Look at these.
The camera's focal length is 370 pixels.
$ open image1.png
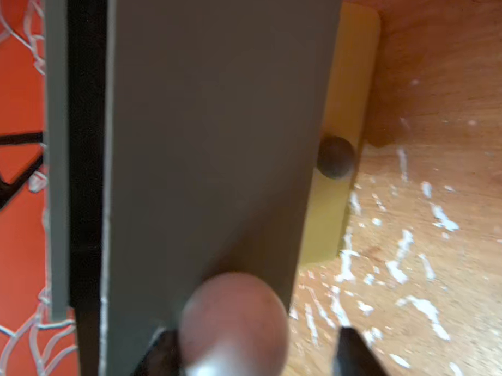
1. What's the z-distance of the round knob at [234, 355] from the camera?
8.8 cm
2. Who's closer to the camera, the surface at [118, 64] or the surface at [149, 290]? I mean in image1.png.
the surface at [118, 64]
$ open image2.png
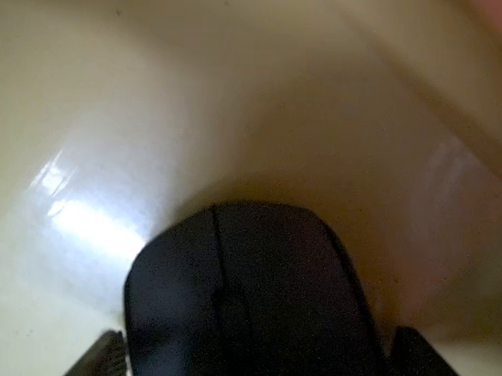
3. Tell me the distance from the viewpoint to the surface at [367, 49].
8.1 cm
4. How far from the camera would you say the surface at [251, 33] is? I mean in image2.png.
8.2 cm
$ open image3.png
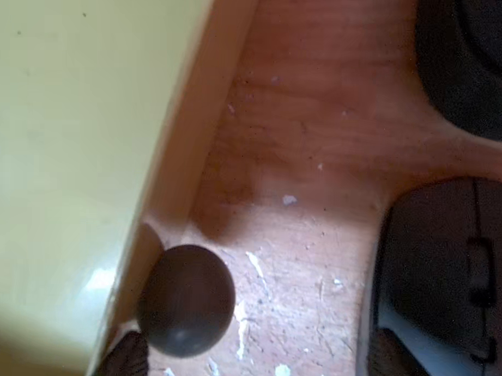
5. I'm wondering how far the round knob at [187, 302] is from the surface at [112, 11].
9.0 cm
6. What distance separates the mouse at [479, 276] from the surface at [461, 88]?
5.0 cm
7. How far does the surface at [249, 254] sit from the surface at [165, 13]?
8.4 cm
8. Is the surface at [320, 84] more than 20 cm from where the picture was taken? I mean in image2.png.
no
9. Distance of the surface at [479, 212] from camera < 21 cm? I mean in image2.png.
yes
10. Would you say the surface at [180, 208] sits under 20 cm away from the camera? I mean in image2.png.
yes
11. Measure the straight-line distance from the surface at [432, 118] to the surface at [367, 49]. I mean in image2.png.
2.2 cm
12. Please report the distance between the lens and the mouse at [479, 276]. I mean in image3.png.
10.5 cm
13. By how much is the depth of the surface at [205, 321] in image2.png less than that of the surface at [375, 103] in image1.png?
18.4 cm
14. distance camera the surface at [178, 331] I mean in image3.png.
9.8 cm
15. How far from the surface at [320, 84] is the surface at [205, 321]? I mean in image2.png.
5.7 cm
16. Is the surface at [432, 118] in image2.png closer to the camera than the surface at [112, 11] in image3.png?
yes
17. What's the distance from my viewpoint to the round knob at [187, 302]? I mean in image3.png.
9.7 cm
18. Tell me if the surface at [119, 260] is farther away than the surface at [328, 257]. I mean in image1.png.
no
